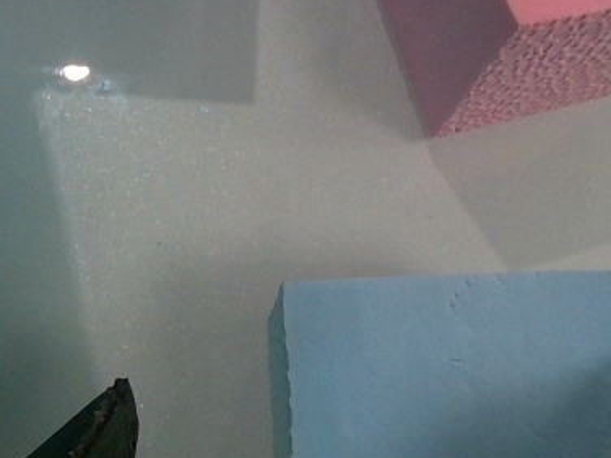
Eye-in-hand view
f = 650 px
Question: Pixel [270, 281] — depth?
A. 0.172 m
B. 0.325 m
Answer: A. 0.172 m

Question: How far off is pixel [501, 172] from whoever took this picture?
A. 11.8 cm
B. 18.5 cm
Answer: B. 18.5 cm

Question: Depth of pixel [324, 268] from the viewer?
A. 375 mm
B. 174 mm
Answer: B. 174 mm

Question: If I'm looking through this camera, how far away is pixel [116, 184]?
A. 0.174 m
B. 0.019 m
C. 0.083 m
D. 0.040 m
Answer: A. 0.174 m

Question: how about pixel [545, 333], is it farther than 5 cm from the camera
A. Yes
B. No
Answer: A. Yes

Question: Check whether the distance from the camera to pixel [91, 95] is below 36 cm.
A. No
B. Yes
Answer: B. Yes

